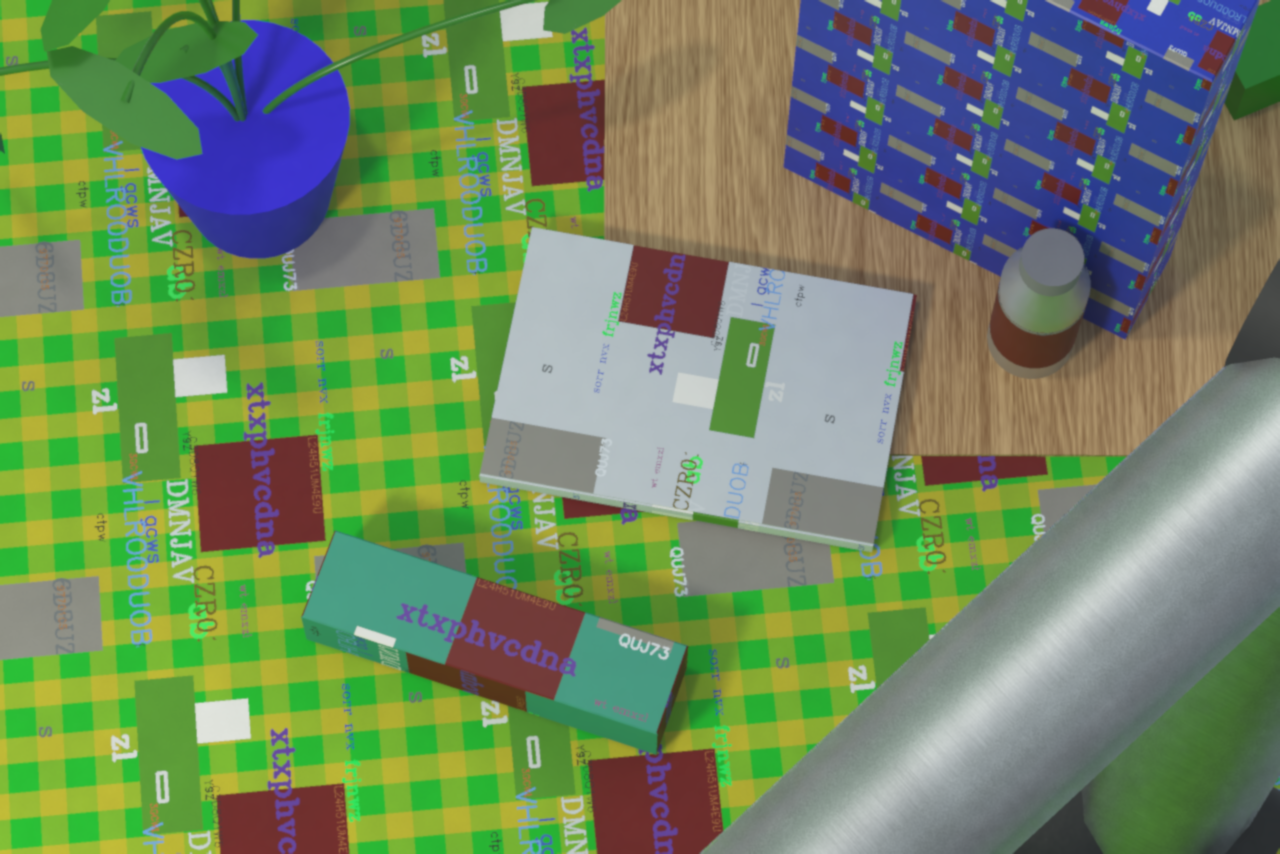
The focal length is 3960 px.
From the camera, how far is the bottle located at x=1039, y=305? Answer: 1.92 meters
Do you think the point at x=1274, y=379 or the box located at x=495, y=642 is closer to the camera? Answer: the point at x=1274, y=379
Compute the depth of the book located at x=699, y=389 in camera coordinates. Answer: 1.98 meters
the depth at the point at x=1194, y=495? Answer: 1.41 meters
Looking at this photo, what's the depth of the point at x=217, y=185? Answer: 1.93 meters
